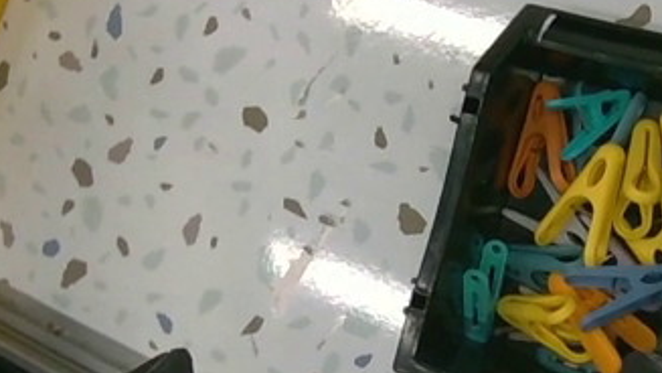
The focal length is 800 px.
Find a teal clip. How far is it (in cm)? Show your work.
Pixel: (484, 280)
Endpoints: (471, 338), (491, 239)
Size in the image = sqrt((491 - 471)^2 + (338 - 239)^2) = 101 px
Real size ≈ 5.2 cm
Depth = focal length * real size / size in the image = 800 * 5.2 / 101 = 41.2 cm
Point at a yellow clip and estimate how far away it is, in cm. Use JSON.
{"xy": [596, 185], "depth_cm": 36.9}
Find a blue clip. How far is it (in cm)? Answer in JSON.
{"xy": [636, 286], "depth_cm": 36.3}
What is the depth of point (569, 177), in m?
0.385
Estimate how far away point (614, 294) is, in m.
0.374
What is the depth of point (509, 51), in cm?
35.2
